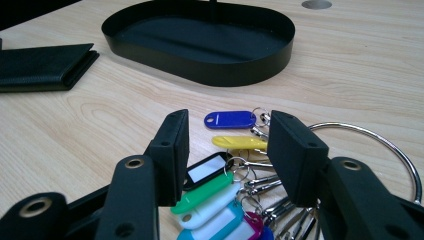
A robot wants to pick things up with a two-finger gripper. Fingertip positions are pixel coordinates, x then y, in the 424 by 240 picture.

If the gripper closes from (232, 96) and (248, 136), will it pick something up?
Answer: No

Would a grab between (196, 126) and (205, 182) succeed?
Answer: No

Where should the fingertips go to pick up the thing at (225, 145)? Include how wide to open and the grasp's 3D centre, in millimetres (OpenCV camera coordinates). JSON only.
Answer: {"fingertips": [[229, 122], [250, 176]], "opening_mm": 55, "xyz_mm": [21, 21, 170]}

